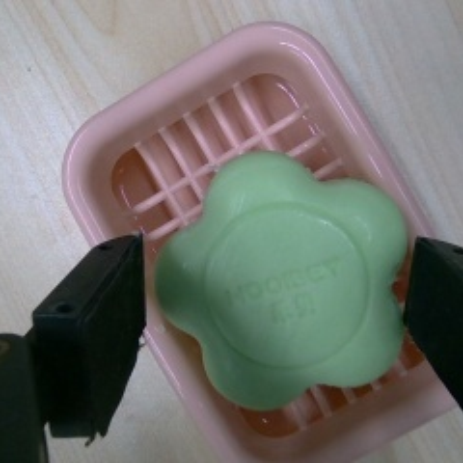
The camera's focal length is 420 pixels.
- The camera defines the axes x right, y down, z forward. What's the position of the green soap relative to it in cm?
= (1.1, 1.3, 9.5)
